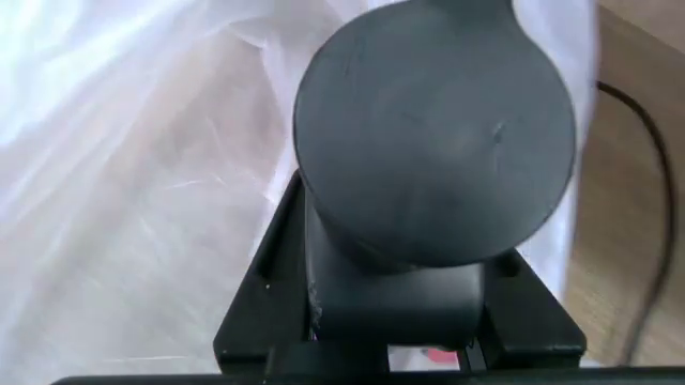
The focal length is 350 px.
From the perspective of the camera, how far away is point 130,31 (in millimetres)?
231

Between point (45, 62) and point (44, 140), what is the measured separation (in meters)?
0.053

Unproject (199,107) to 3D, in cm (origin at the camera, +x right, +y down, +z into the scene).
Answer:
(-9.1, -5.3, 22.2)

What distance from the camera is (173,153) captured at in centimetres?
21.2

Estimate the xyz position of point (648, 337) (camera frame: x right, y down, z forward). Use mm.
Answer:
(193, 93, 221)

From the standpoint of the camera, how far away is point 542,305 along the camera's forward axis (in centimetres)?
7.8

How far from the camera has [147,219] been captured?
20.0 cm

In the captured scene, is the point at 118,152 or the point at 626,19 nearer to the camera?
the point at 118,152

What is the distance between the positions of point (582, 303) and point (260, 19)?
0.285m

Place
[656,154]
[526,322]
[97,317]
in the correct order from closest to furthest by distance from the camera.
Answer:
1. [526,322]
2. [97,317]
3. [656,154]

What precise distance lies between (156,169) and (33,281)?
0.089 meters

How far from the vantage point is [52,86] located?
0.218m

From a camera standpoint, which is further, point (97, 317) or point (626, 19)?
point (626, 19)

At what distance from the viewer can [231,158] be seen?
215mm

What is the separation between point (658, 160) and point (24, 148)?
42.8cm

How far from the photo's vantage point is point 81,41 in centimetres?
22.7

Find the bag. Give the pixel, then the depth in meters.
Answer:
[128, 160], 0.210 meters

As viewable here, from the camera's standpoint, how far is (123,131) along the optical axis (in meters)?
0.216
